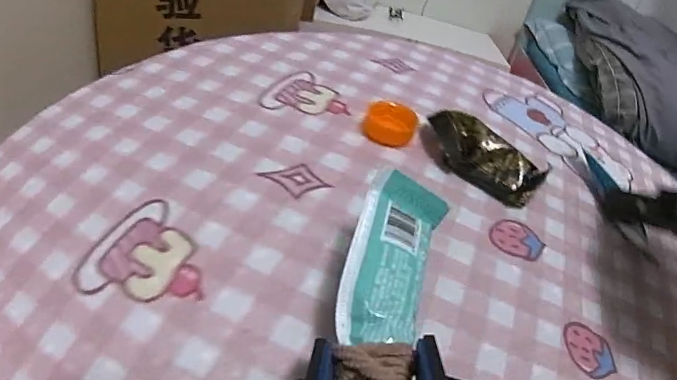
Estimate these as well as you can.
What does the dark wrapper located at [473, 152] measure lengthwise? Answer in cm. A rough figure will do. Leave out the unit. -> 7
